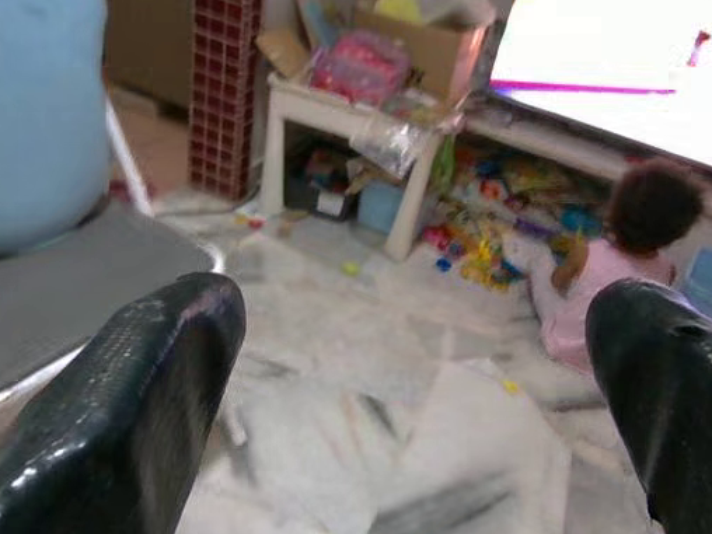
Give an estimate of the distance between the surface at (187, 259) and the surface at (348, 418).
486mm
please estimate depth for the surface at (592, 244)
1297mm
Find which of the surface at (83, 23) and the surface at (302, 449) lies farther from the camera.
The surface at (302, 449)
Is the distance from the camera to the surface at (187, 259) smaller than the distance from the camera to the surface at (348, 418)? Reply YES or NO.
YES
